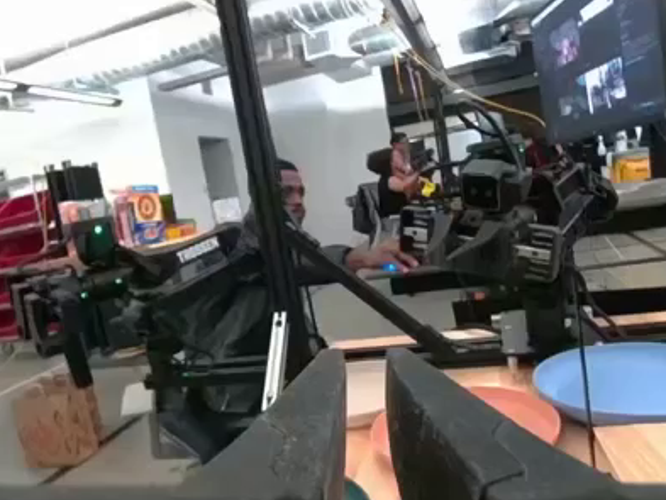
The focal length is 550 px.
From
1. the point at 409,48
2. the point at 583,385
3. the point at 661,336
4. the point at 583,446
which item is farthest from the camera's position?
the point at 409,48

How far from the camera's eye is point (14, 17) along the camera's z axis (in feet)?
13.117

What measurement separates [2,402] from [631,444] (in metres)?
3.939

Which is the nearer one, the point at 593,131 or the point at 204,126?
the point at 593,131

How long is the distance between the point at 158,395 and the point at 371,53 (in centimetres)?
453.6

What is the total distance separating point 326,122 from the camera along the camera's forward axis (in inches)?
195.37

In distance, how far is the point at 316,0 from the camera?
432.7 centimetres

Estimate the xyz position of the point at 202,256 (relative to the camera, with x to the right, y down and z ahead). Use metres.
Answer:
(-0.237, 0.013, 0.990)

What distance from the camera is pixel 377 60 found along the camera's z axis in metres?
4.969

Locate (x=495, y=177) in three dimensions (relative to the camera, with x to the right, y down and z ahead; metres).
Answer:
(0.172, -0.077, 0.590)

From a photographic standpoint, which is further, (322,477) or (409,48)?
(409,48)

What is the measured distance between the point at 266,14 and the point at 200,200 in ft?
5.842

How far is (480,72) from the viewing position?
5091 millimetres

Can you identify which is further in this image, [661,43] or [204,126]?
[204,126]

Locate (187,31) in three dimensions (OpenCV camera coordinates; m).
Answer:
(-1.209, -1.807, 4.585)

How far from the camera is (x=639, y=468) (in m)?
0.372

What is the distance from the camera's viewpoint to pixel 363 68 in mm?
4980

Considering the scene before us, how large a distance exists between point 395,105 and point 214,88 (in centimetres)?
175.4

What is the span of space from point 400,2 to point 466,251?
13.340 feet

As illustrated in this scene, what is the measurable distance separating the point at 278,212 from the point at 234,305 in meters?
0.242

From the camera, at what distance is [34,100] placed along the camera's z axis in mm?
4743

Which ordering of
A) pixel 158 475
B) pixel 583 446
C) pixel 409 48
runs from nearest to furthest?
pixel 583 446 → pixel 158 475 → pixel 409 48

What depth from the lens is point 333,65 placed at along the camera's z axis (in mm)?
4924
